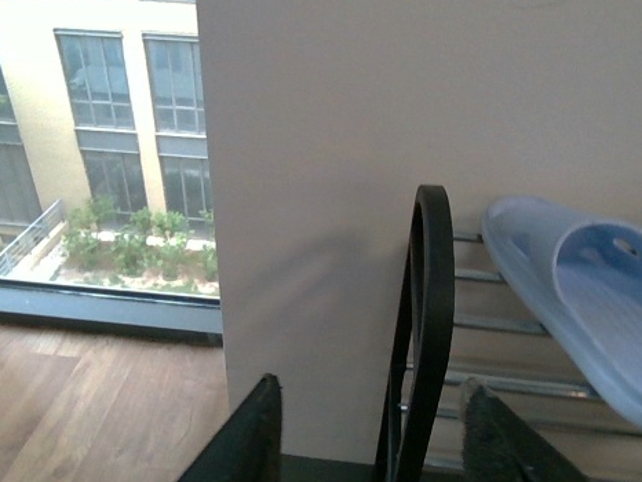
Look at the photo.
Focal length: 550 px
(1) I need to know which is nearer the camera, the spot at (157,245) or the spot at (256,332).
Solution: spot at (256,332)
(2) From where the camera stands, is the spot at (357,270) or the spot at (37,338) closer?
Solution: spot at (357,270)
(3) How far into the scene is the spot at (121,121), counting from the camera (centimeters)? No need to be exact. Number only.
Solution: 93
(4) The spot at (48,251) nearer to the lens than the spot at (327,322)? Answer yes or no.
Solution: no
(5) Tell me how far it is between the spot at (121,121) and the spot at (37,338). [centimeters] No need to be exact. Number only.
Solution: 48
